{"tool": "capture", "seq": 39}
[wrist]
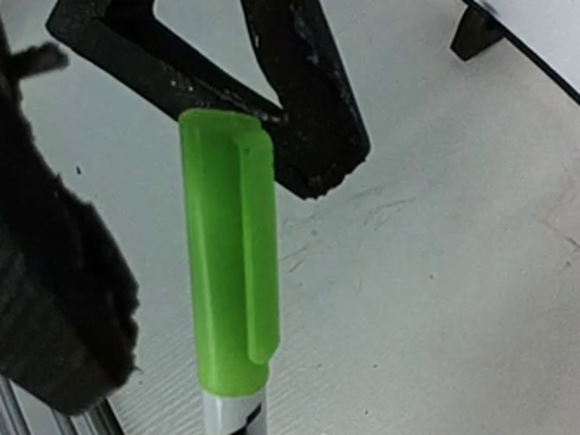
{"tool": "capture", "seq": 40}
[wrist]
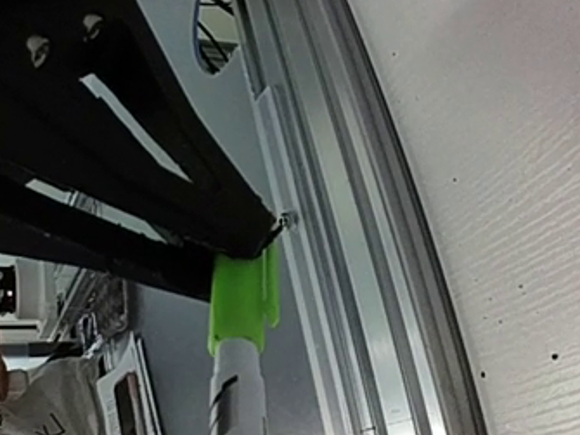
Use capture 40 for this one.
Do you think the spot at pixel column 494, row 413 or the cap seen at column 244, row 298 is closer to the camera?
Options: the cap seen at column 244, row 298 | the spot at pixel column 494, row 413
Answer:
the cap seen at column 244, row 298
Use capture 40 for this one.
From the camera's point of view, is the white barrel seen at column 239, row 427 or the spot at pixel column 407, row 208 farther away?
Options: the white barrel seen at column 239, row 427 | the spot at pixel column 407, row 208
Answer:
the spot at pixel column 407, row 208
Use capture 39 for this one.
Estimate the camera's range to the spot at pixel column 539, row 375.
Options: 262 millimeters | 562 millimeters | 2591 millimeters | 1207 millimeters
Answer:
262 millimeters
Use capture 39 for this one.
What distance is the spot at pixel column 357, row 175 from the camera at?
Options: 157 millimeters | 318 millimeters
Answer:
318 millimeters
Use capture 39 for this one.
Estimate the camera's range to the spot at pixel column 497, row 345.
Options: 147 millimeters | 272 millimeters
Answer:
272 millimeters
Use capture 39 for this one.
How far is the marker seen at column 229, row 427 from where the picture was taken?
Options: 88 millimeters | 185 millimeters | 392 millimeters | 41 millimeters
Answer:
88 millimeters
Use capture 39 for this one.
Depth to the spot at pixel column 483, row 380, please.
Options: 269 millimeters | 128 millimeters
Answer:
269 millimeters
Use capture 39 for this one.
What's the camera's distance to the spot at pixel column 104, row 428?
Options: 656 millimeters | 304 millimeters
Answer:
304 millimeters
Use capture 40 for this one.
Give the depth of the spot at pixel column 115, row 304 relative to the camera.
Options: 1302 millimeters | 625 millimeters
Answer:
625 millimeters
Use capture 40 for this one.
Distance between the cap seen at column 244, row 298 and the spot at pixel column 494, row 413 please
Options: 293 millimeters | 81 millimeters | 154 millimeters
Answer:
154 millimeters
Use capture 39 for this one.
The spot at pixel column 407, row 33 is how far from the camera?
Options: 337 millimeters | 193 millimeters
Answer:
337 millimeters
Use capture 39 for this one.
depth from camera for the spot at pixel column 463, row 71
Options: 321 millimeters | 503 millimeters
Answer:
321 millimeters
